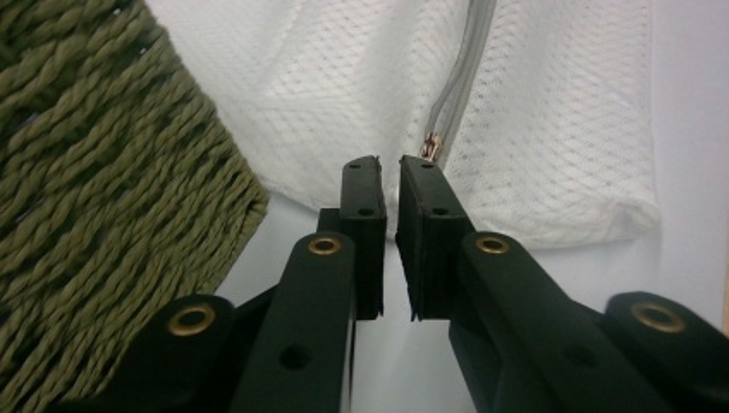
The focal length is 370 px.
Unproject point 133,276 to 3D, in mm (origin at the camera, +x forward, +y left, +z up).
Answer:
(110, 69, -21)

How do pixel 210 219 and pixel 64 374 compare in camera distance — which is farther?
pixel 210 219

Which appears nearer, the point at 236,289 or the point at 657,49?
the point at 236,289

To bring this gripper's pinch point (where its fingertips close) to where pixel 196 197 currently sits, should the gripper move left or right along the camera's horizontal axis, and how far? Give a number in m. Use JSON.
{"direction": "left", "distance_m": 0.061}

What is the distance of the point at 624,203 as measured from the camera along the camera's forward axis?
0.14 metres

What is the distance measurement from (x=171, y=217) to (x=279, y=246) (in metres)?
0.04

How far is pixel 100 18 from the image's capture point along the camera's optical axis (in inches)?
3.21

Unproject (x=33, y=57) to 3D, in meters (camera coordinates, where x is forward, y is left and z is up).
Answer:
(0.074, 0.066, 0.030)

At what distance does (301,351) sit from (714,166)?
178 mm

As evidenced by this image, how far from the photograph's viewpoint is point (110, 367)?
11.4 cm

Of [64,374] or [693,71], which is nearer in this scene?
[64,374]

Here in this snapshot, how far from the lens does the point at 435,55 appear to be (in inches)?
6.52

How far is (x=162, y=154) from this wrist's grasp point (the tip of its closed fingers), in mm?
64

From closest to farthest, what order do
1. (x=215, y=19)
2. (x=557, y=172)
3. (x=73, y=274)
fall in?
(x=73, y=274) → (x=557, y=172) → (x=215, y=19)

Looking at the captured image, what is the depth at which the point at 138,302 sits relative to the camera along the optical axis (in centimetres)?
11.4

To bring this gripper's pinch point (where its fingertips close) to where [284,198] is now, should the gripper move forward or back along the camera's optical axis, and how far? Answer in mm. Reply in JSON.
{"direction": "forward", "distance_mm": 56}

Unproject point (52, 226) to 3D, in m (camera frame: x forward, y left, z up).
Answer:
(0.086, 0.072, -0.004)

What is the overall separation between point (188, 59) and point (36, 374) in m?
0.19

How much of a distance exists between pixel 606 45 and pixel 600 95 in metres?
0.03

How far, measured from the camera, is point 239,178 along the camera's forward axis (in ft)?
0.46

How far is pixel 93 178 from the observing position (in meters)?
0.09

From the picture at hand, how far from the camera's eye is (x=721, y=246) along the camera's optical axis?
0.429ft

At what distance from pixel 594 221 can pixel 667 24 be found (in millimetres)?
125

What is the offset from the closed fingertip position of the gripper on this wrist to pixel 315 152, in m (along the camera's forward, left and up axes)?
(0.049, 0.025, 0.018)

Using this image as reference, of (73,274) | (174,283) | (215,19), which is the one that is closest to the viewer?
(73,274)

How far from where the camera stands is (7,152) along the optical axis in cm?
7.5

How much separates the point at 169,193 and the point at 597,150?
0.16 metres
